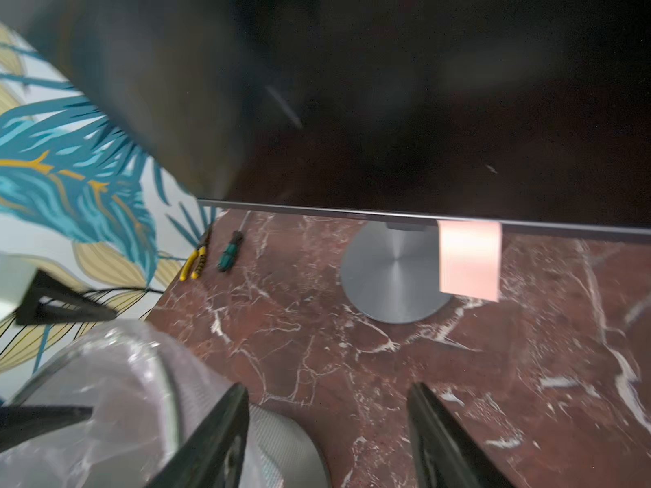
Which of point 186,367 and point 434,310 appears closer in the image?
point 186,367

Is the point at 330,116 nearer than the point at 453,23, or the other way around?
the point at 453,23

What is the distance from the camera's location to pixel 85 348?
0.23 meters

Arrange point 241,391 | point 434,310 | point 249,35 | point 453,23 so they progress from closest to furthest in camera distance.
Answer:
point 241,391 → point 453,23 → point 249,35 → point 434,310

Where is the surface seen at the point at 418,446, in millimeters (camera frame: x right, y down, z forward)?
(28, 58, 84)

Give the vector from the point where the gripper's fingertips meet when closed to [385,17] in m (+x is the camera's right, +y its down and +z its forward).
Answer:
(0.032, -0.164, 0.050)

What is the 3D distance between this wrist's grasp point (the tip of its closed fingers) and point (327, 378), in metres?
0.34

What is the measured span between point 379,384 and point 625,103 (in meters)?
0.35

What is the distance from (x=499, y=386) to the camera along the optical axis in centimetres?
32.5

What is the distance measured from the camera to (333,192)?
0.981ft

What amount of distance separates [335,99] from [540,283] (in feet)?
1.17

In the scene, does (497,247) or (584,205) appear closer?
(584,205)

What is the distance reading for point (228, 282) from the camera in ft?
2.01

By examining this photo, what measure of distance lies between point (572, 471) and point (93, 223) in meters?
0.85

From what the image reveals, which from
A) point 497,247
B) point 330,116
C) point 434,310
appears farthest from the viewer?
point 434,310

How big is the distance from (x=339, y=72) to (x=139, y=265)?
0.71 metres

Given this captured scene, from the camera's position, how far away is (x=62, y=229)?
1.813ft

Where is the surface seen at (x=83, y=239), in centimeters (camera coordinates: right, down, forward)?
(-51.4, -1.0, 58.3)

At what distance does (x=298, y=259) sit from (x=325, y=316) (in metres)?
0.14

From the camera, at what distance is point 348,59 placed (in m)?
0.17

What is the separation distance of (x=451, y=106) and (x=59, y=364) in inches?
14.08

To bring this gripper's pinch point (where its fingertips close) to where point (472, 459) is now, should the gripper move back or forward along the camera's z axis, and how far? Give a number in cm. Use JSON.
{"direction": "back", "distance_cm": 3.2}

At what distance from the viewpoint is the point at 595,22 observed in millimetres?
118

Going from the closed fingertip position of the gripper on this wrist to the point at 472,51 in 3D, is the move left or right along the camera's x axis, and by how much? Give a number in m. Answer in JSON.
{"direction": "right", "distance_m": 0.077}

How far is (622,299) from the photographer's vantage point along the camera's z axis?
0.32 meters

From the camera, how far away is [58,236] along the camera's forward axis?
550 mm

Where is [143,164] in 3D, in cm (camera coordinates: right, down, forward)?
(-43.6, -17.9, 65.5)
